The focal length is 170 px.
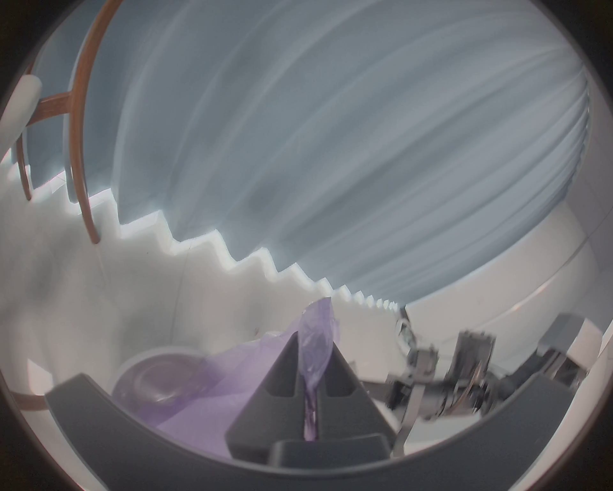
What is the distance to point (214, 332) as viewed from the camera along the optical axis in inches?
16.51

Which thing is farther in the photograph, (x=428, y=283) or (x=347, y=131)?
(x=428, y=283)

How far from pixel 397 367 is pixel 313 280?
3.799ft

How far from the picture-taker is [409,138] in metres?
0.364

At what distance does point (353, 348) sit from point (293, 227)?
0.763 m

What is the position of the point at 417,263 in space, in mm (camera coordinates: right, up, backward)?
(634, -100, -830)

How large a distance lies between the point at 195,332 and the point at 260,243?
325 millimetres

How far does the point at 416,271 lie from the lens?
35.97 inches

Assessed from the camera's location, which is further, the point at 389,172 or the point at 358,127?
the point at 389,172

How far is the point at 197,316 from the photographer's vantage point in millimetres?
404

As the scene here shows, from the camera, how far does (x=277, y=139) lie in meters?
0.324

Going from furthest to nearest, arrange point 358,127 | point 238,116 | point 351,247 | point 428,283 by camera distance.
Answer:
point 428,283 > point 351,247 > point 358,127 > point 238,116

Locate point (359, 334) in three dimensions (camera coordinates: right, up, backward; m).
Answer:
(0.334, -0.557, -0.944)

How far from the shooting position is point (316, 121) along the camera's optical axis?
305mm

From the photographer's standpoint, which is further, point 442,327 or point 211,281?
point 442,327

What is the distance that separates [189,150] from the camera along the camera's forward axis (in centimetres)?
28.6

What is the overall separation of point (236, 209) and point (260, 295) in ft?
1.092

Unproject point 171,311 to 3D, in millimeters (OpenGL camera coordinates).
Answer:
(-368, -180, -355)

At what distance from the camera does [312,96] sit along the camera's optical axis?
0.251m

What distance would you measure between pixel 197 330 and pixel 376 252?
2.340 feet

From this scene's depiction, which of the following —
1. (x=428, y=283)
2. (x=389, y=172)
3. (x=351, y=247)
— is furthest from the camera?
(x=428, y=283)

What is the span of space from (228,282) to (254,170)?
0.380 m

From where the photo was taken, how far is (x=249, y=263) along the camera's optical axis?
0.646m
